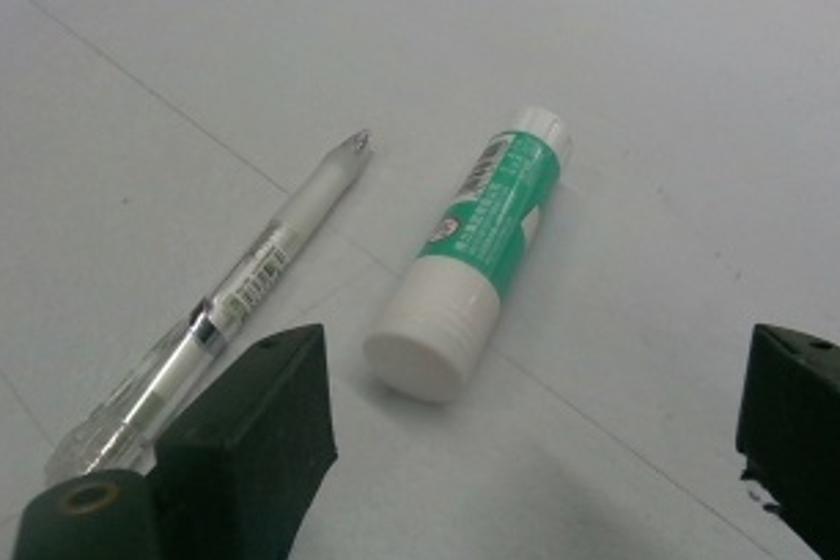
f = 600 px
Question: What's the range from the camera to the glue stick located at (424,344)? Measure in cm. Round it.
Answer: 13 cm

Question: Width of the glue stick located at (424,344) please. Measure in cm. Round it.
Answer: 2 cm

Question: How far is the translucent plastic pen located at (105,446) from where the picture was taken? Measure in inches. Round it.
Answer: 5 in

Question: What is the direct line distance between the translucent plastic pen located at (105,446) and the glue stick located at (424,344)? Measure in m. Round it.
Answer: 0.08 m

